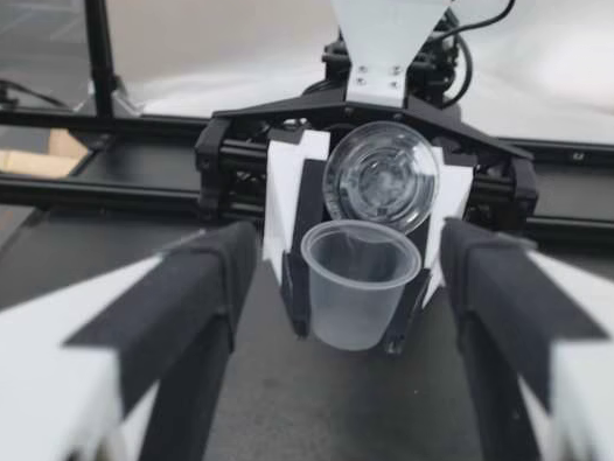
pixel (100, 110) depth - 33 in
measured depth of pixel (556, 130) - 33 in
direct distance pixel (100, 110)–pixel (82, 163) - 3 in
point-to-point distance pixel (269, 16)–pixel (529, 15) - 11 in
